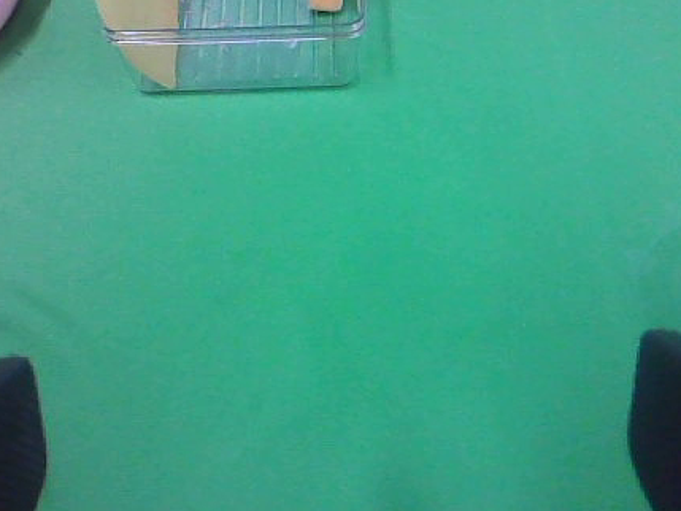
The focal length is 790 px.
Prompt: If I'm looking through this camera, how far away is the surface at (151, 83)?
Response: 428 millimetres

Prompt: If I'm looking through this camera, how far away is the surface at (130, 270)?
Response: 377 millimetres

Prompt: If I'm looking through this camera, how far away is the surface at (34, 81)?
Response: 437 millimetres

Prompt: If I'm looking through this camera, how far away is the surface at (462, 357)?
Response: 353 millimetres

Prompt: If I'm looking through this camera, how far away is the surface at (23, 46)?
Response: 450 millimetres

